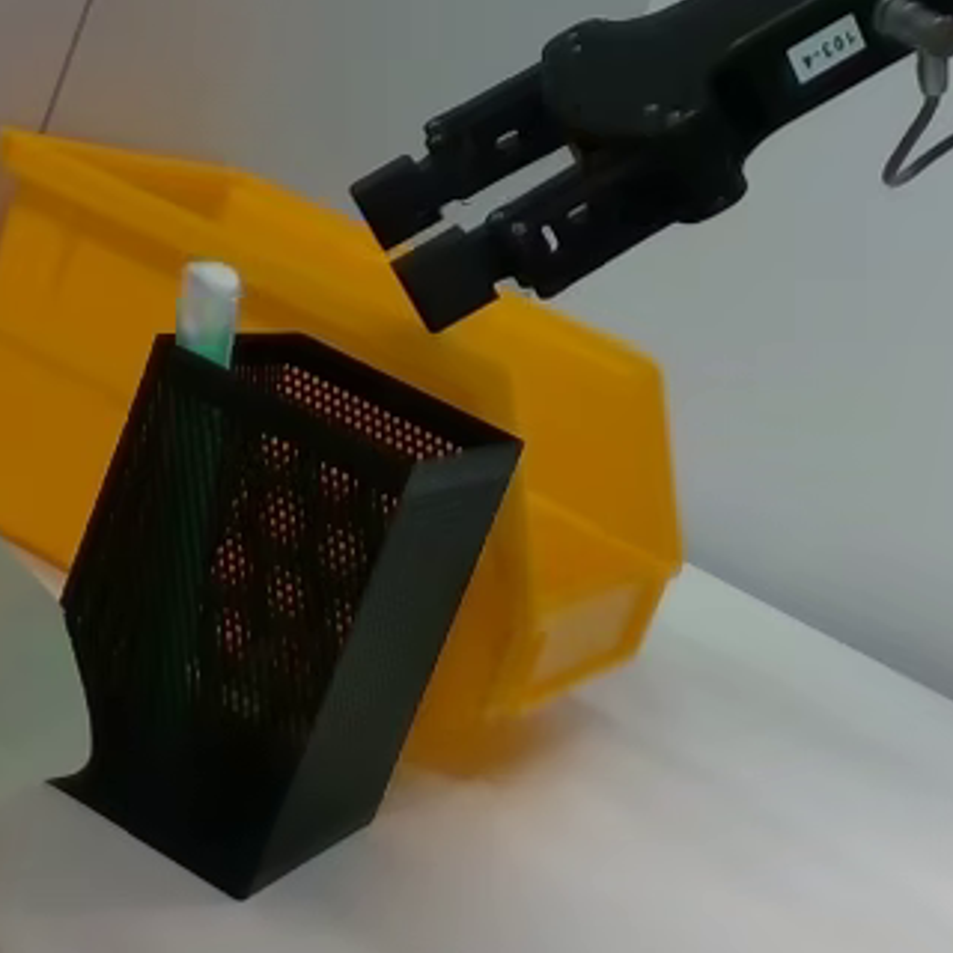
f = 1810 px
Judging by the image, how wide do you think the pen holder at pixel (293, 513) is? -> 9.3 centimeters
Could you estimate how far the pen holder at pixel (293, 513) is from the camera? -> 40.3 centimeters
